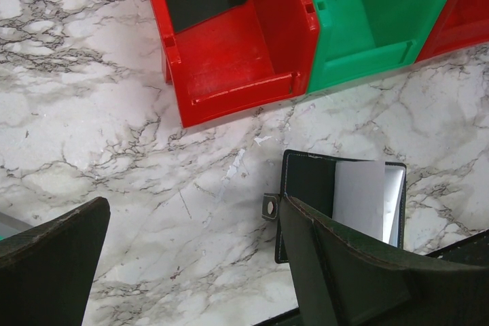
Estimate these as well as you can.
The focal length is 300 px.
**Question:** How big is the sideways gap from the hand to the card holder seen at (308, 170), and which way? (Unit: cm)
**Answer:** Right: 9.9cm

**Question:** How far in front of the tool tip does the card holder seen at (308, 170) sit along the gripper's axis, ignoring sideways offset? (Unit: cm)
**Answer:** 9.1cm

